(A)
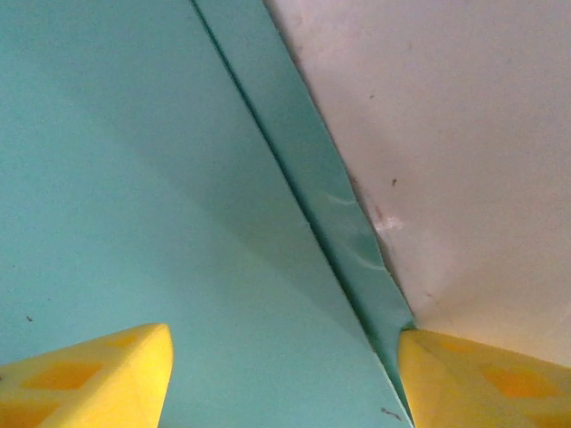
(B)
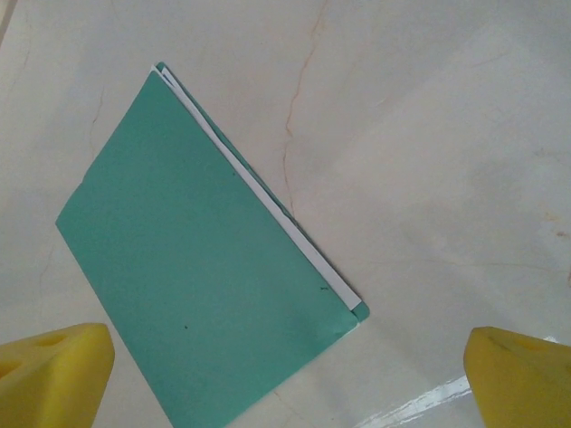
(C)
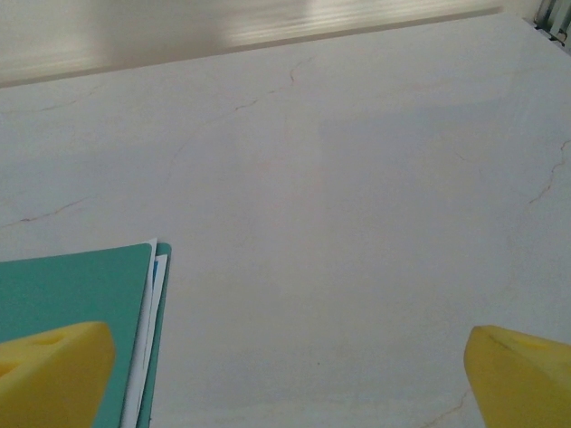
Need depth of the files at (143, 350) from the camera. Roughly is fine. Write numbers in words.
eighteen centimetres
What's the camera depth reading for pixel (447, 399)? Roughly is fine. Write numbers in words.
fifteen centimetres
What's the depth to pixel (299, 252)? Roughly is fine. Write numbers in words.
twenty-one centimetres
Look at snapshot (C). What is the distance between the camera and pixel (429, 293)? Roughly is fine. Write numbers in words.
eighteen centimetres
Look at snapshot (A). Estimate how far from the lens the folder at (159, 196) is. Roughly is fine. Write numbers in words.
ten centimetres
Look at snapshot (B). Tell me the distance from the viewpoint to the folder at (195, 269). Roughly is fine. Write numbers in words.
thirty-four centimetres
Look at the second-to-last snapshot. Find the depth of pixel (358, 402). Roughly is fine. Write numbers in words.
twenty-seven centimetres
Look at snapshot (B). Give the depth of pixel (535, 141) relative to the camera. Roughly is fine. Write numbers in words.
twenty centimetres
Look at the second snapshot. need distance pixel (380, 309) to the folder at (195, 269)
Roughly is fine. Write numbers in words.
eighteen centimetres
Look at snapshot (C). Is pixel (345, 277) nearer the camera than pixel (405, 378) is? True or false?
false
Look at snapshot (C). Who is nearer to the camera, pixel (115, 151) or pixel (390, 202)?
pixel (390, 202)
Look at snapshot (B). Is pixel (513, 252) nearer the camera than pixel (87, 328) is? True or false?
false
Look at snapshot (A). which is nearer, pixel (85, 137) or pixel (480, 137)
pixel (480, 137)
